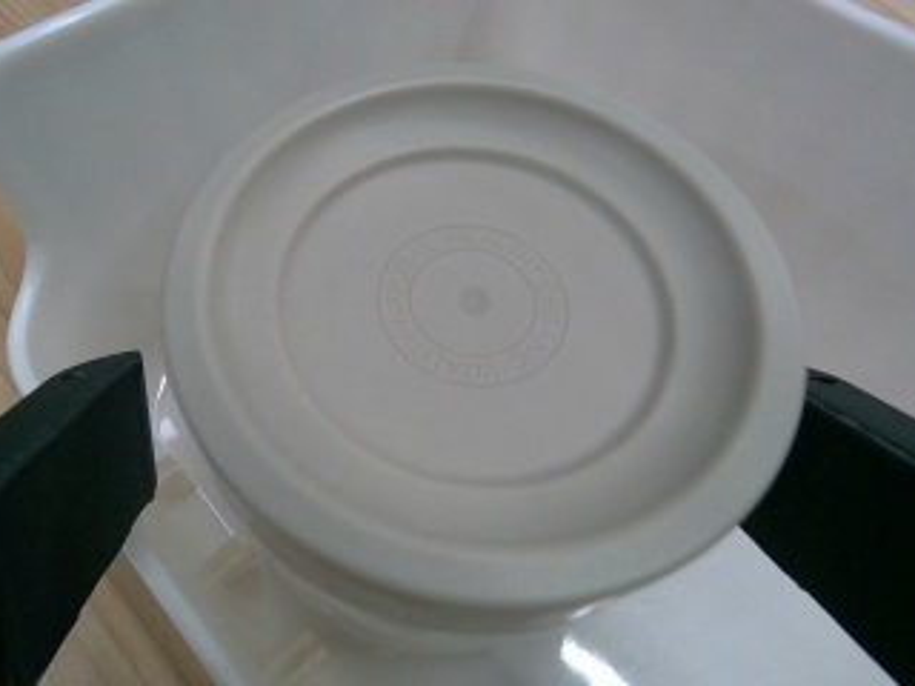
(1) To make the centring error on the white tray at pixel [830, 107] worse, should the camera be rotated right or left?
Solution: left
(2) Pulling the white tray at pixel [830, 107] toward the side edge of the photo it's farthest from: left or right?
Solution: left
